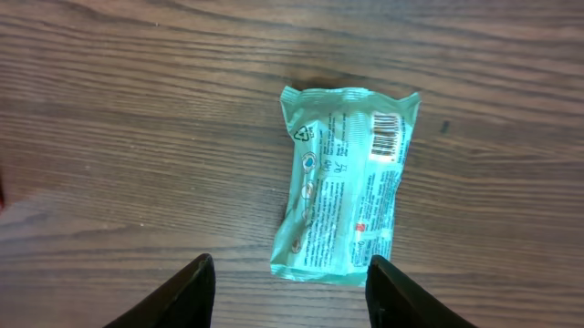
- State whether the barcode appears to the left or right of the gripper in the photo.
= right
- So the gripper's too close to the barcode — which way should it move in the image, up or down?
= down
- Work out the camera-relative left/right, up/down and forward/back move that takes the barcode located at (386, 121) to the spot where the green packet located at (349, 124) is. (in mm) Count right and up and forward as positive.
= -17, -1, +1
